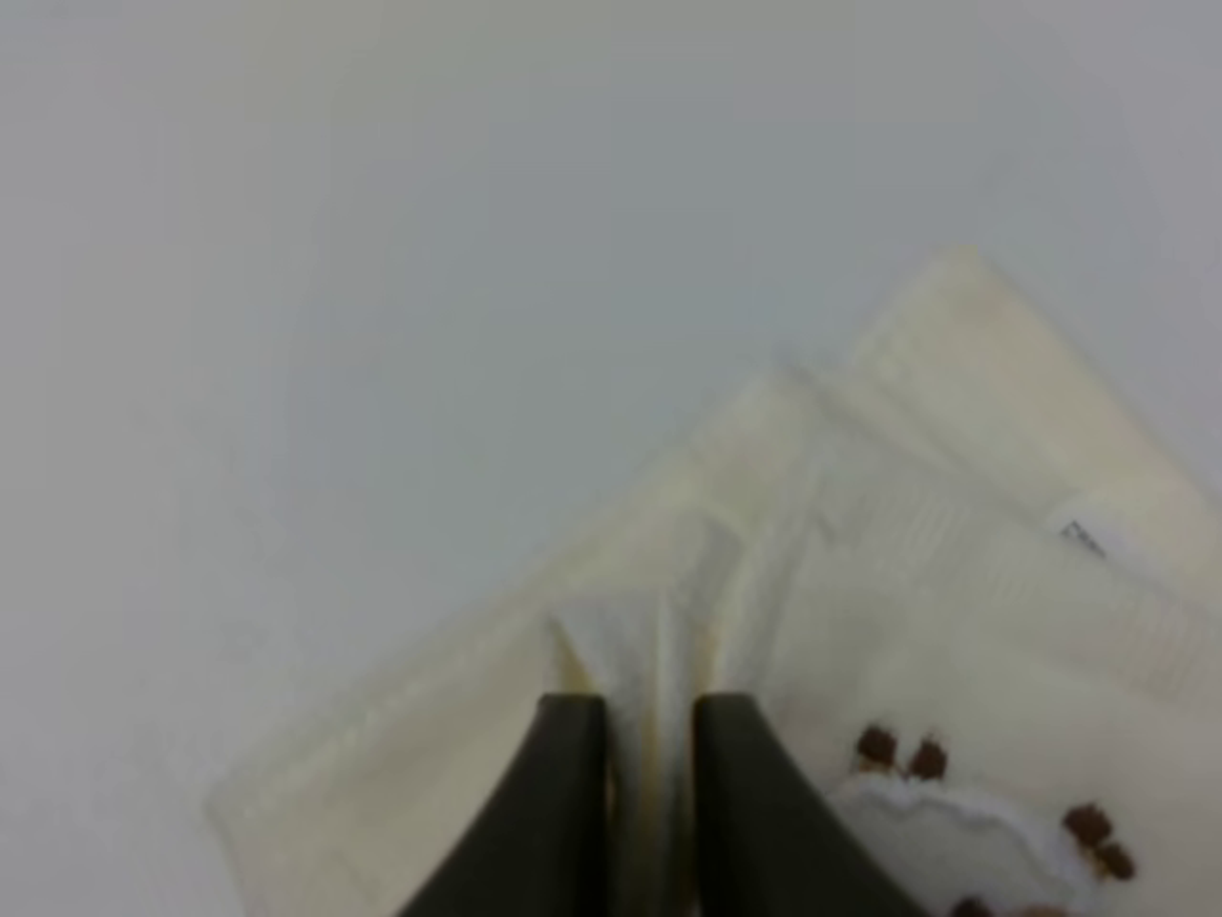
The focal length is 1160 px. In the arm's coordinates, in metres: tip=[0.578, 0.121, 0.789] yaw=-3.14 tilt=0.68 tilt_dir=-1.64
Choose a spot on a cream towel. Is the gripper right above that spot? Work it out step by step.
Cream towel: pixel (802, 633)
Where the gripper would land: (637, 751)
Gap right in the image ≈ 0.027 m
Gap up in the image ≈ 0.017 m
Image right, in the arm's axes = (cos(yaw), sin(yaw)) = (cos(-3.14), sin(-3.14)) = (-1.000, -0.002)
Image up, in the arm's axes = (-sin(yaw), cos(yaw)) = (0.002, -1.000)
Move = gap right · image right + gap up · image up = 0.027 · (-1.000, -0.002) + 0.017 · (0.002, -1.000) = (-0.027, -0.017) m
Target = tip + move = (0.578, 0.121) + (-0.027, -0.017) = (0.551, 0.104) m
Length of the move = √((-0.027)² + (-0.017)²) = 0.032 m
Lined up (within 0.02 m)? 0.032 ≥ 0.02, so no
